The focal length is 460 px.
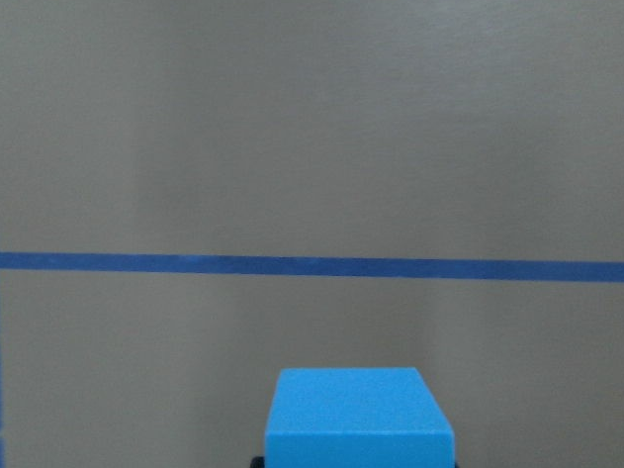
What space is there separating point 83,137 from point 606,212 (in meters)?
0.278

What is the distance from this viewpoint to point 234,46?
0.799ft

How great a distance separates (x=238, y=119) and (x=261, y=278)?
3.40 inches

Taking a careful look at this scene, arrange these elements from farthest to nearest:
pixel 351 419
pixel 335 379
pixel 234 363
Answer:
pixel 234 363 → pixel 335 379 → pixel 351 419

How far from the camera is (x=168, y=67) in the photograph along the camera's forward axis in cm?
24.9

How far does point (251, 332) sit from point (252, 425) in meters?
0.051

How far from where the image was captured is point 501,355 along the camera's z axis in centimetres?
22.9

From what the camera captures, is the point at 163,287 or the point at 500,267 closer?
the point at 500,267

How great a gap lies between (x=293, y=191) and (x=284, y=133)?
3.1 centimetres

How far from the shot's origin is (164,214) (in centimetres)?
25.2

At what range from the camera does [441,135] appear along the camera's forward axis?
0.755ft

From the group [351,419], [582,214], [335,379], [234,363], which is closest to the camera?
[351,419]

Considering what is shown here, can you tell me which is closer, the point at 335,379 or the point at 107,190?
the point at 335,379

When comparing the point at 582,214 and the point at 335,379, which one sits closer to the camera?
the point at 335,379

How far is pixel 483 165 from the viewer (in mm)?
228

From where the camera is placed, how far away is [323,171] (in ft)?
0.784

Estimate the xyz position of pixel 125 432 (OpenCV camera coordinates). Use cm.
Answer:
(-10.6, 11.3, 26.0)

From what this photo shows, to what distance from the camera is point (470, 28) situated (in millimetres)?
226

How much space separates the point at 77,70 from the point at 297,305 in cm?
18.0

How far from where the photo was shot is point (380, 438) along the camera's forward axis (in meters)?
0.117

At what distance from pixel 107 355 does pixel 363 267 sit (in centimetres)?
15.4

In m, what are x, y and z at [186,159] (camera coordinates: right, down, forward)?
(-0.069, -0.041, 0.249)

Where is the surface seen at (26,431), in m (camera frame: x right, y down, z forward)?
(-0.168, 0.117, 0.268)
